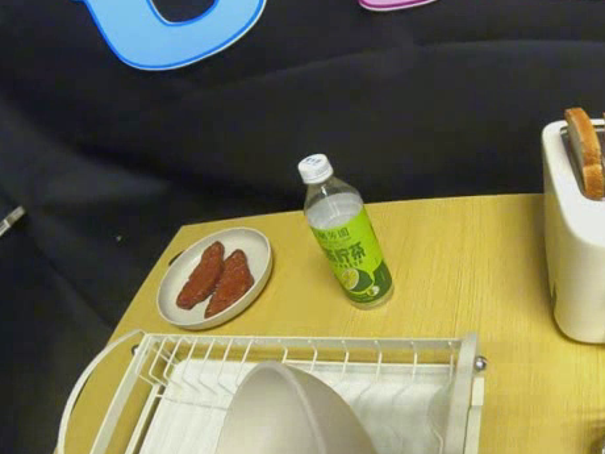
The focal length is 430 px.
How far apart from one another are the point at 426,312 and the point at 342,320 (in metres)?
0.101

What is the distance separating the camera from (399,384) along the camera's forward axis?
0.381 m

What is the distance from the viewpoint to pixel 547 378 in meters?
0.331

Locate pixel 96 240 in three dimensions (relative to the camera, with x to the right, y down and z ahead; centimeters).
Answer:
(-47.6, 1.2, 91.8)

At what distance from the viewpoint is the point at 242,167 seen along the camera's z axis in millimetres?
721

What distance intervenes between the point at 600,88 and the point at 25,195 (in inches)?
41.72

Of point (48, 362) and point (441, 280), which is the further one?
point (48, 362)

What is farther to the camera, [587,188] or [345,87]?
[345,87]

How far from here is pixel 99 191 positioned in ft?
2.719

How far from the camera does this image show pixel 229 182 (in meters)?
0.747

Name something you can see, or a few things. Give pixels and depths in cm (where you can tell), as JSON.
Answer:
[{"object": "green-labelled bottle", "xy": [345, 234], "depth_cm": 41.7}, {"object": "pale grey plate", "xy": [292, 446]}, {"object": "white wire dish rack", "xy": [147, 394]}]

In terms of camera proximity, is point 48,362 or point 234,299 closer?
point 234,299

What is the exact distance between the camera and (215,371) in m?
0.482

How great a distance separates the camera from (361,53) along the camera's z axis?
0.536 m

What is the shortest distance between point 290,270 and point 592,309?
40.1 centimetres

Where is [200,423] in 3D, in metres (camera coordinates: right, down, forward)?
(-0.125, 0.243, 0.430)

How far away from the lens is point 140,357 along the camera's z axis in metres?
0.468

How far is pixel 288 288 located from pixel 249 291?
0.054m
